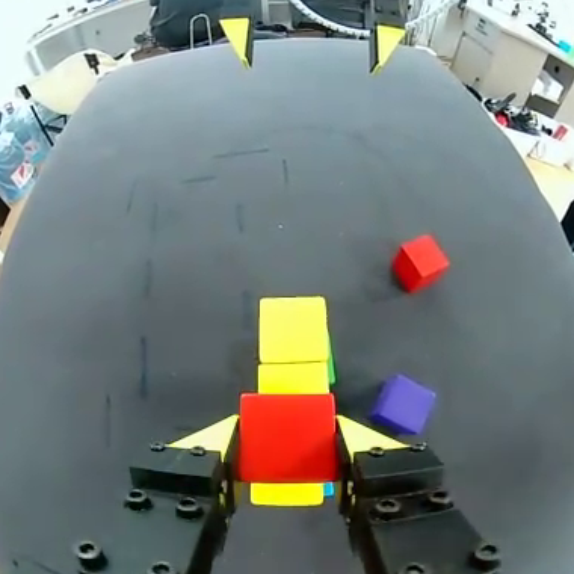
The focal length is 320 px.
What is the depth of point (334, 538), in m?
0.173
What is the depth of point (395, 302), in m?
0.244
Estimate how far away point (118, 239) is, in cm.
27.3
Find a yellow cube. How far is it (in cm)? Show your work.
Position in the image: (293, 331)
Edge pixels: (259, 331), (327, 329)
Span in pixels = √((327 − 259)² + (331 − 329)²) = 68 px
Actual span ≈ 3.0 cm
Distance from the camera = focal length × actual span / span in pixels = 320 × 3.0 / 68 = 14.1 cm
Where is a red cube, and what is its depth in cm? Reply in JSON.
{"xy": [420, 262], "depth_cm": 22.4}
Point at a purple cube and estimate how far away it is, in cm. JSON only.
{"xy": [404, 405], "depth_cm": 18.3}
